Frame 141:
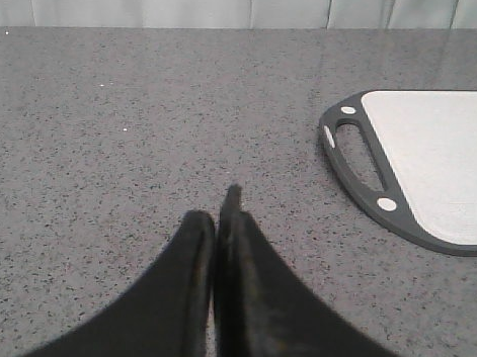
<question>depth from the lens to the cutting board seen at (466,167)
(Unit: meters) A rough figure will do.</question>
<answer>0.46</answer>
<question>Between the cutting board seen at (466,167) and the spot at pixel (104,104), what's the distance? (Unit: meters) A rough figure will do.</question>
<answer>0.36</answer>
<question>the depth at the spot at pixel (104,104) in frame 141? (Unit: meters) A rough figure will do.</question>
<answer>0.53</answer>
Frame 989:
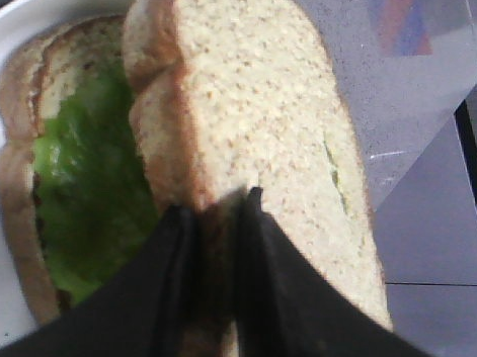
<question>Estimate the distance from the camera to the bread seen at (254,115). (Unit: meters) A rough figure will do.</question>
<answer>0.14</answer>
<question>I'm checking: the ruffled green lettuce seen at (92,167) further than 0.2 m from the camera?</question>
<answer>No.</answer>
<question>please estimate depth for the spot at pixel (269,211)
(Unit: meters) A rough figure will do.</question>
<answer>0.14</answer>
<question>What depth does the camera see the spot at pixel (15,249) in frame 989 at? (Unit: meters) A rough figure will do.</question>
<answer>0.15</answer>
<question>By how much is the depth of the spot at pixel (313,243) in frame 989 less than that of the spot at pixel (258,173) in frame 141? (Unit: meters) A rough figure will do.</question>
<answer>0.29</answer>
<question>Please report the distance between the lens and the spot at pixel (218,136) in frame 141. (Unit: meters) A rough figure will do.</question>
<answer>0.49</answer>
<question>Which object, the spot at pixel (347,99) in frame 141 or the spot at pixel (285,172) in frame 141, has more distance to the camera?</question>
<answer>spot at pixel (347,99) in frame 141</answer>
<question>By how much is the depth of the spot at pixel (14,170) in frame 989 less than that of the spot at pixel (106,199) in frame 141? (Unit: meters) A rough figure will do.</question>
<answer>0.27</answer>
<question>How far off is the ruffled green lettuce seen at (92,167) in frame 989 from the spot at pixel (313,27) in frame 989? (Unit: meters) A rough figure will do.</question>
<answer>0.10</answer>
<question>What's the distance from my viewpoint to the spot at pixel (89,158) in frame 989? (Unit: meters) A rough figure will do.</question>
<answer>0.15</answer>
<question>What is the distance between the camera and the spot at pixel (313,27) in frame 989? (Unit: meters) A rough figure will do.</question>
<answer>0.18</answer>
